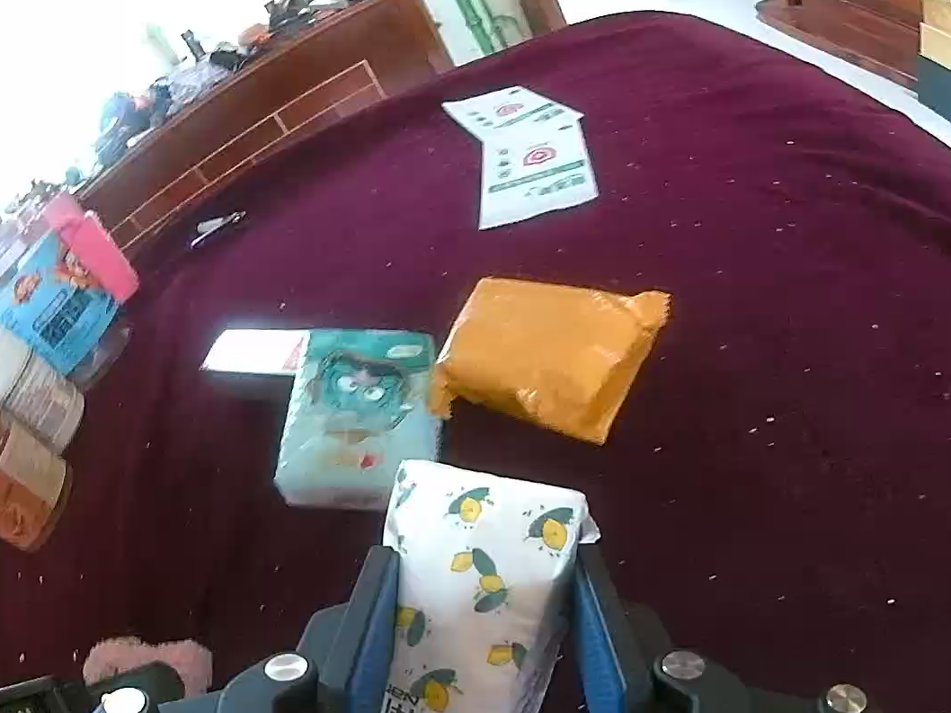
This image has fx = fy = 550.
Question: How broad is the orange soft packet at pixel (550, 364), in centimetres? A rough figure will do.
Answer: 7 cm

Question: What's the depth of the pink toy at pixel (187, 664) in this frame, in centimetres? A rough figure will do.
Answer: 17 cm

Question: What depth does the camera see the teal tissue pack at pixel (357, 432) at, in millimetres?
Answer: 194 mm

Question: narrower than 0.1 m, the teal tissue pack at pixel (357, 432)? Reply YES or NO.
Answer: YES

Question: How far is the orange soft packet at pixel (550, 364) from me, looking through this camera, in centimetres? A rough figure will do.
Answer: 18 cm

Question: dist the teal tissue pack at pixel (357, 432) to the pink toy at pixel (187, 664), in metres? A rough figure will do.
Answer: 0.11 m

